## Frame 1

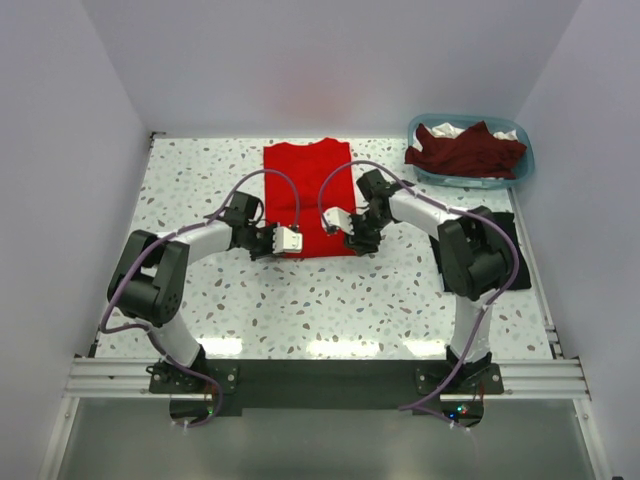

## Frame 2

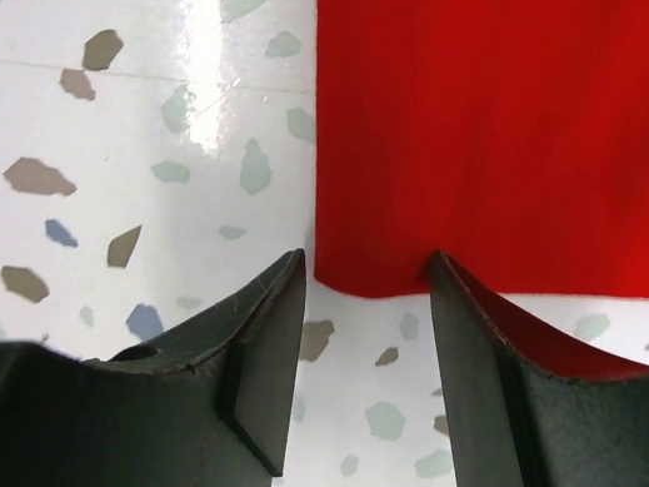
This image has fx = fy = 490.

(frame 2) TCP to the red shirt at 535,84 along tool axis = 3.4 centimeters
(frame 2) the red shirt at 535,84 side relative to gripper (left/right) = right
